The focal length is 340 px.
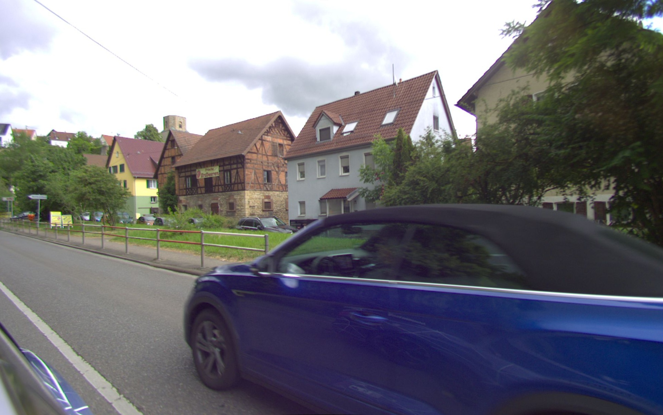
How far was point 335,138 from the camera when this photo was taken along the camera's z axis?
2474 centimetres

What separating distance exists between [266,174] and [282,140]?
440 cm

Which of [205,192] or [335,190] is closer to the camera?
[335,190]

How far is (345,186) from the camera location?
77.5ft

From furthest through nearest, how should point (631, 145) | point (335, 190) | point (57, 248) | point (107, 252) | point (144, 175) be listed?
1. point (144, 175)
2. point (335, 190)
3. point (57, 248)
4. point (107, 252)
5. point (631, 145)

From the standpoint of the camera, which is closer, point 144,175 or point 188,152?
point 188,152

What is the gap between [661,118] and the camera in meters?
4.41

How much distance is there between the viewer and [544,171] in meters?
6.81

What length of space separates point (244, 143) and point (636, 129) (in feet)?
104

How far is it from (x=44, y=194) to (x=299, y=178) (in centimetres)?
2906

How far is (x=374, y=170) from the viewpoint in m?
20.0

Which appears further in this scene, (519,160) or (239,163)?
(239,163)

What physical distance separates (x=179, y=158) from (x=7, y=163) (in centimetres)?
5904

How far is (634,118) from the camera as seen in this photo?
4709mm

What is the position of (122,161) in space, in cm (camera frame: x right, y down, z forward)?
(-3449, -733, 5840)

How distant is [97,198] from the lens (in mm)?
21731

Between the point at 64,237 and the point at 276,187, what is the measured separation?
1840 cm

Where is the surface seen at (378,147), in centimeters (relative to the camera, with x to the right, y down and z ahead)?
(293, -323, 1945)

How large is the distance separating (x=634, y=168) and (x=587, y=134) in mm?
786

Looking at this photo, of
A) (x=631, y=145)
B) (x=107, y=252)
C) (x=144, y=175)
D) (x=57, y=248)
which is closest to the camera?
(x=631, y=145)

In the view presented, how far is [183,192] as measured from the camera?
3859 cm

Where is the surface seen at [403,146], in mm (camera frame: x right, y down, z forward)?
(4057, -3021, 18040)

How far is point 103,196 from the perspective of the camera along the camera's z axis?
74.0 ft
